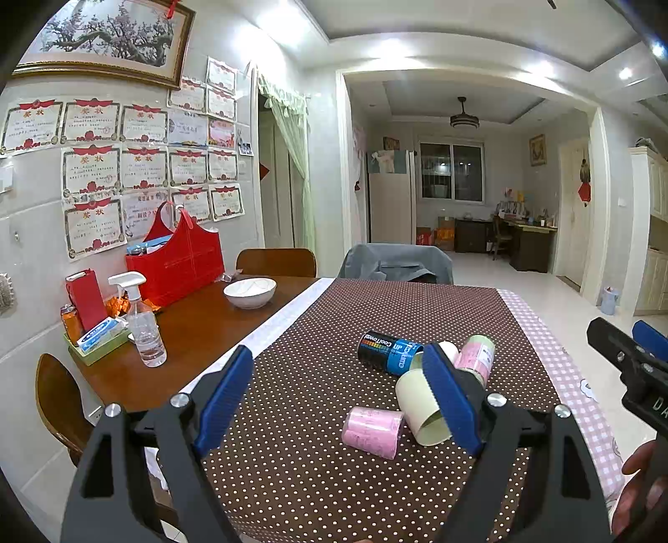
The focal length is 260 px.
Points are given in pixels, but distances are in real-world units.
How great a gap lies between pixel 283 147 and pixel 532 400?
266.3cm

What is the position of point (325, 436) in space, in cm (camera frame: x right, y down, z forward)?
(-1.5, 22.2, 31.7)

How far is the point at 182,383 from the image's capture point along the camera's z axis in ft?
1.355

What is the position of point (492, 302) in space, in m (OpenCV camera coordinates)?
(0.488, 0.069, 0.692)

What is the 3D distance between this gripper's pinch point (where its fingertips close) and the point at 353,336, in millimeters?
462

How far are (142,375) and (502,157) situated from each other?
5688 mm

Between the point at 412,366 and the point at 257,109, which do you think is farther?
the point at 257,109

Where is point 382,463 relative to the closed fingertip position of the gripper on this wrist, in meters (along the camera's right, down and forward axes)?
(0.059, 0.200, 0.133)

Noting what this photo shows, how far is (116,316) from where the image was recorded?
0.570m

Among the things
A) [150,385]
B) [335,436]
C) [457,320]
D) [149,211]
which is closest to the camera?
[335,436]

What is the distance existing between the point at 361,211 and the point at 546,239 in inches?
114.72

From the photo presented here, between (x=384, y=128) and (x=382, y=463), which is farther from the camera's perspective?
(x=384, y=128)

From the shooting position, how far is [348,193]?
8.044ft

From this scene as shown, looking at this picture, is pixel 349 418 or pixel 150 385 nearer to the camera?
pixel 349 418

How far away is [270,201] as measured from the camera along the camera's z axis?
8.087 feet

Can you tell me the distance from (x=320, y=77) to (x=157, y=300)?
104.68 inches

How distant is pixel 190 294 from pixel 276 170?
6.183 ft

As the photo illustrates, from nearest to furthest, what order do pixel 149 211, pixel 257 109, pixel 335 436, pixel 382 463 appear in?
pixel 382 463 < pixel 335 436 < pixel 149 211 < pixel 257 109

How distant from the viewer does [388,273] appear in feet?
3.711

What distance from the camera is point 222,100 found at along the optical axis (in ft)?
3.738

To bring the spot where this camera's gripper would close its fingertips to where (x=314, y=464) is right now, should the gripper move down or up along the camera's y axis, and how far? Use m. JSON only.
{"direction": "down", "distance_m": 0.201}

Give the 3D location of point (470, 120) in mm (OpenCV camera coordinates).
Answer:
(1949, -2320, 2809)

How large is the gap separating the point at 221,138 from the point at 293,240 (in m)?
1.483

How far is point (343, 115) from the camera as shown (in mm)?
2220

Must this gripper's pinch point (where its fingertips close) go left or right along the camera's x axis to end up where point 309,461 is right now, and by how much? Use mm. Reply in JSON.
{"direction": "left", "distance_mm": 34}

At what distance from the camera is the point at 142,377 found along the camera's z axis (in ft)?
1.345

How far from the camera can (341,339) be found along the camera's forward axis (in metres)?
0.574
